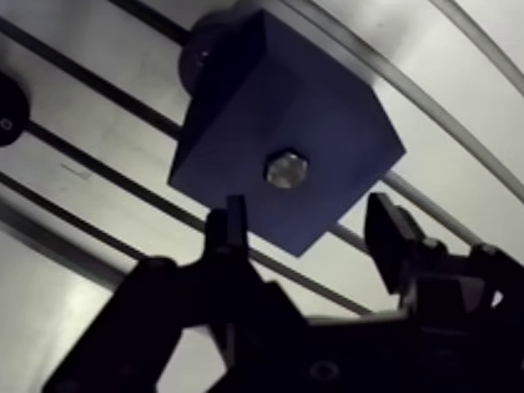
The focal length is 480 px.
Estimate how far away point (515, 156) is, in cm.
26.8
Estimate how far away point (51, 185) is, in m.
0.301
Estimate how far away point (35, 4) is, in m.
0.237
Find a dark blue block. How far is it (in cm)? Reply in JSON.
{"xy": [280, 100], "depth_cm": 18.6}
